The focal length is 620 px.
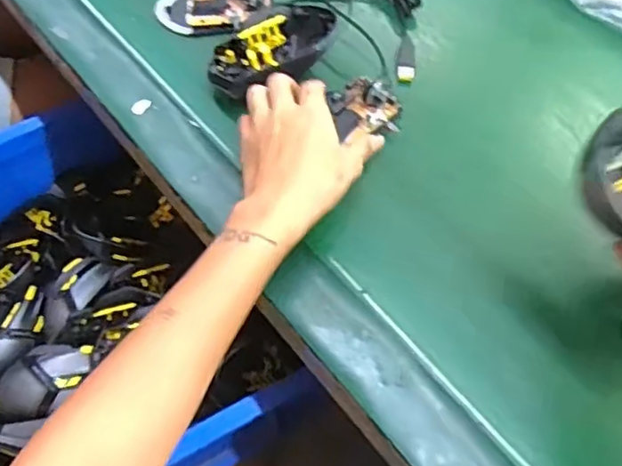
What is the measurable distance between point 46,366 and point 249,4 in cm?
39.5

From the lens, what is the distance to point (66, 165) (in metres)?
0.781

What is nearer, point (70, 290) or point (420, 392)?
point (420, 392)

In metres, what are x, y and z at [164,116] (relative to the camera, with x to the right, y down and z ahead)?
(-0.130, -0.103, 0.528)

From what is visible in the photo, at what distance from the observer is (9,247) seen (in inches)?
30.03

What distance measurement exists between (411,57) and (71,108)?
44.9 centimetres

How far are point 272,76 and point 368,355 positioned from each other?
22.7 cm

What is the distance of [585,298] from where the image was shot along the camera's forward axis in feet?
1.515

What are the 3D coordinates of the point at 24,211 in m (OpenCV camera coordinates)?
(-0.383, -0.029, 0.789)

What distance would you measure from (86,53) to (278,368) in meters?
0.369

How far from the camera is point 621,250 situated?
371mm

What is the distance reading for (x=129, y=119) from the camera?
0.524 meters

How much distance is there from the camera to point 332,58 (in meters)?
0.550

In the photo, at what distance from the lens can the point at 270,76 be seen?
0.487 metres

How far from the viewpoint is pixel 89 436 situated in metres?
0.334

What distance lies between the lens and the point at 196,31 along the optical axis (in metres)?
0.563

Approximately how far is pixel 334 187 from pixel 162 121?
7.28 inches

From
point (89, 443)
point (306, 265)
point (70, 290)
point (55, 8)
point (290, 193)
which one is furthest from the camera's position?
point (70, 290)

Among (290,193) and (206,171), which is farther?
(206,171)

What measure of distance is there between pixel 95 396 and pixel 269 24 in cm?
34.8

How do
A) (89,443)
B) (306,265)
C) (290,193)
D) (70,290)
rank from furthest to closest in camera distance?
(70,290)
(306,265)
(290,193)
(89,443)

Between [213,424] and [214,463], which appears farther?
[214,463]

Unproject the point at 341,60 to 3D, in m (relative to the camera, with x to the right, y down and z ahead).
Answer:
(0.027, -0.156, 0.552)
